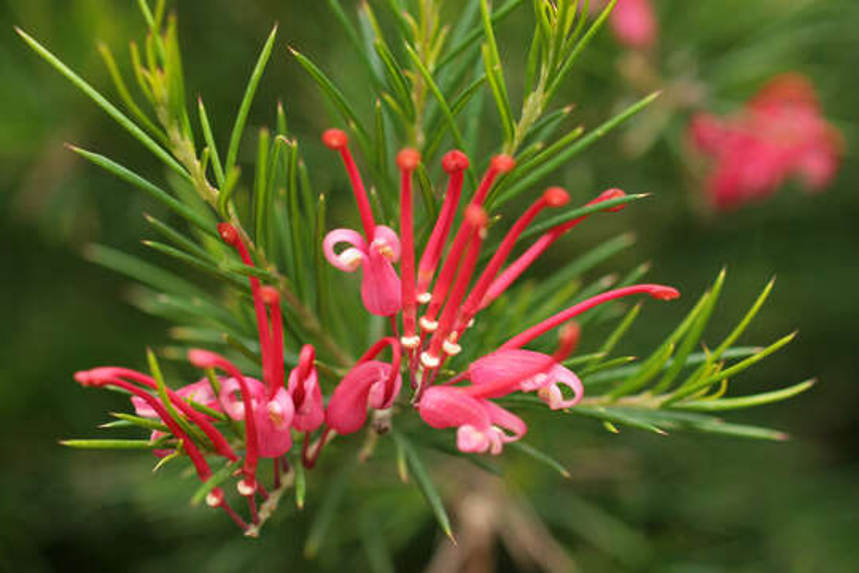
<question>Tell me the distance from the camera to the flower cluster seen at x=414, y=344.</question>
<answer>The camera is 0.122m from the flower cluster seen at x=414, y=344.</answer>
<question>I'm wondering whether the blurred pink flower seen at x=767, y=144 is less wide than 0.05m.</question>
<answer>yep</answer>
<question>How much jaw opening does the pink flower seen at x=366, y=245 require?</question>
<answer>Looks like 0.007m.</answer>
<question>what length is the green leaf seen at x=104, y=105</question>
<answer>It comes to about 0.022m.</answer>
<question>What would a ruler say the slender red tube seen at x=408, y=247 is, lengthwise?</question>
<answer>Estimated 0.020m.</answer>
